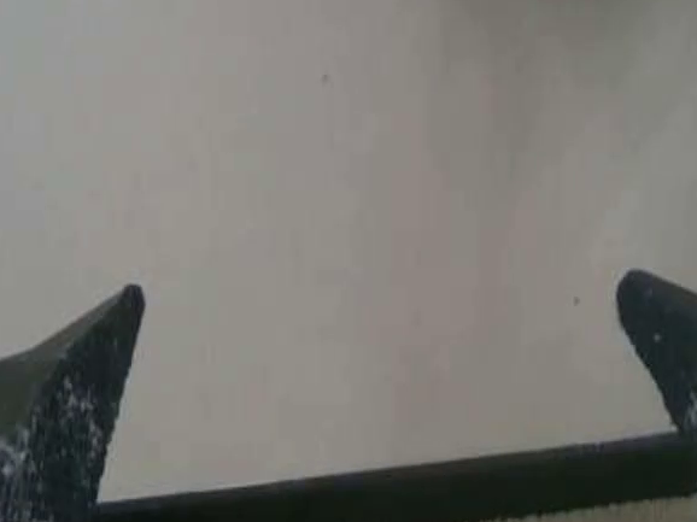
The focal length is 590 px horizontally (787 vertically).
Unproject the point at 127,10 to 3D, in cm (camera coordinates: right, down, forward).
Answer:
(-14.7, -12.5, 38.4)

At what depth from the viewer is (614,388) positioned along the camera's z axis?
0.530 m

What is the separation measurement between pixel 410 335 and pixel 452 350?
1.53 inches

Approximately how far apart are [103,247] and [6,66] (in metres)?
0.118

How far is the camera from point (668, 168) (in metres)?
0.454

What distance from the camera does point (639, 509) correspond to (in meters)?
0.551

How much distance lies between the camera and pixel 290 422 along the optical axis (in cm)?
53.1

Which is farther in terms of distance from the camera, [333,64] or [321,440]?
[321,440]

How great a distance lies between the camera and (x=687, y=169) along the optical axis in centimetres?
45.5

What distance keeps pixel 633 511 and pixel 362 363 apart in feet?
0.904

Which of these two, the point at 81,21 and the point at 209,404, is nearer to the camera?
the point at 81,21

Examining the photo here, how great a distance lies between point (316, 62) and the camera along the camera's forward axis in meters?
0.407

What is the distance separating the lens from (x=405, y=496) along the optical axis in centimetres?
56.4

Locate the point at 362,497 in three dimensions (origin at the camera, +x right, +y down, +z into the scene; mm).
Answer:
(13, 169, 563)

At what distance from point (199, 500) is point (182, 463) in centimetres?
4.0

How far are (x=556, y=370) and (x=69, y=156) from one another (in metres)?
0.419

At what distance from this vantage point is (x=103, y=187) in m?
0.432

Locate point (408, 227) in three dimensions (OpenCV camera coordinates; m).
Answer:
(0.047, -0.020, 0.461)

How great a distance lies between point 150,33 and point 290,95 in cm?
10.0

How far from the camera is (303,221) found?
0.454 metres
